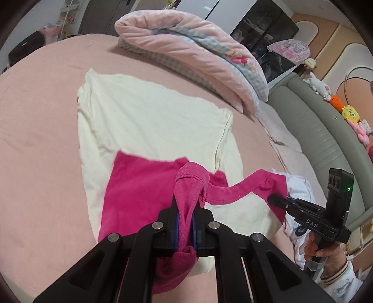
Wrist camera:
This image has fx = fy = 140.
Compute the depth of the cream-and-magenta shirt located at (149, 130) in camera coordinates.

~12.2 inches

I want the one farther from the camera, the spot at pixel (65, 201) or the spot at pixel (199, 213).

the spot at pixel (65, 201)

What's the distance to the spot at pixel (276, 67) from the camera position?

~64.5 inches

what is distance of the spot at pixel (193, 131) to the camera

~15.3 inches

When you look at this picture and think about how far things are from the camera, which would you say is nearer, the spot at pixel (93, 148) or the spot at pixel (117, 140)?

the spot at pixel (93, 148)

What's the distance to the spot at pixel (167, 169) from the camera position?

~9.7 inches

